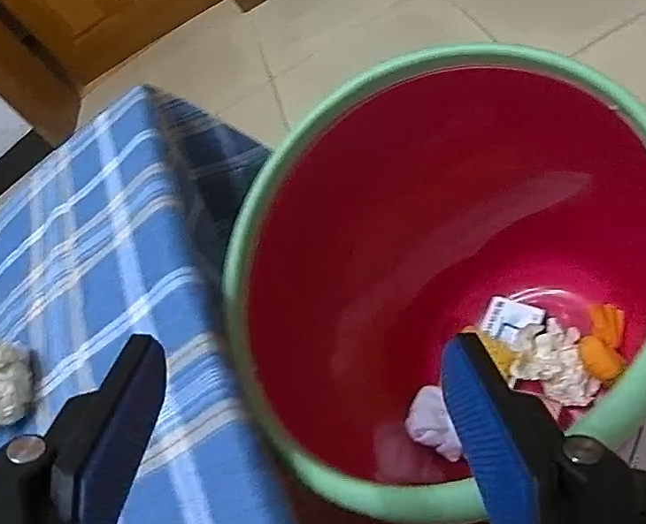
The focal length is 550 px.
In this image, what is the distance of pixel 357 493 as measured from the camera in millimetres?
198

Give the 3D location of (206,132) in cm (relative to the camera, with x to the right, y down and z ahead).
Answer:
(-10.8, -11.9, 48.8)

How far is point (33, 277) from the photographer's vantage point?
35.7 centimetres

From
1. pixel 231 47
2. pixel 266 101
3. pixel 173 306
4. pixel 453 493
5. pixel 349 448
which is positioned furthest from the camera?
pixel 231 47

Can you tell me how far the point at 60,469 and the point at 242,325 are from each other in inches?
8.38

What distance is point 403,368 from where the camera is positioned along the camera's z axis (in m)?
0.431

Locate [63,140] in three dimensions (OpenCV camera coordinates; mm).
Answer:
(-986, -447, 1860)

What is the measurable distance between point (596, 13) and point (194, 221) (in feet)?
3.356

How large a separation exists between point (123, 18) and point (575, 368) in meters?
2.001

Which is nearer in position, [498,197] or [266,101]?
[498,197]

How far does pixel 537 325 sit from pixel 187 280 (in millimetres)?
278

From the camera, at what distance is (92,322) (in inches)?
11.54

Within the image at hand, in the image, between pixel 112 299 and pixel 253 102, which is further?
pixel 253 102

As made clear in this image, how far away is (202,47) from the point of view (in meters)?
1.695

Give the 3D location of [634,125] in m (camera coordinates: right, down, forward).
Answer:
(0.143, -0.059, 0.213)

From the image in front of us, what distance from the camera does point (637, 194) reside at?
254 mm

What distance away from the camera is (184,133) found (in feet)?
1.528

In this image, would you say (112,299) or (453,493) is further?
(112,299)

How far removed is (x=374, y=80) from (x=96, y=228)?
0.206 meters

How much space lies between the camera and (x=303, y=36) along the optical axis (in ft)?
4.655

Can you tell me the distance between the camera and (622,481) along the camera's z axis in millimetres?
70

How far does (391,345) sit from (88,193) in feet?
0.855

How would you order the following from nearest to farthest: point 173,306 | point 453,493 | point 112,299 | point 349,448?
1. point 453,493
2. point 173,306
3. point 112,299
4. point 349,448
